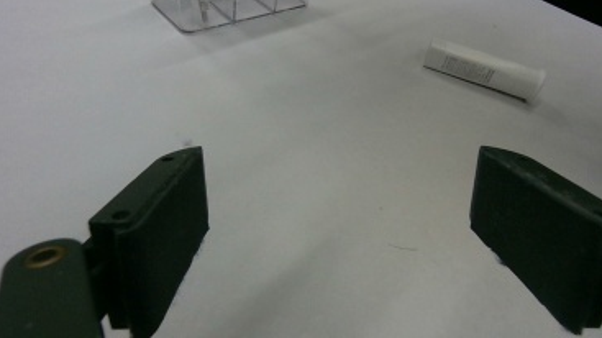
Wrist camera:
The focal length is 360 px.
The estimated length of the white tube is 9.0 centimeters.
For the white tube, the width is 2.4 centimeters.
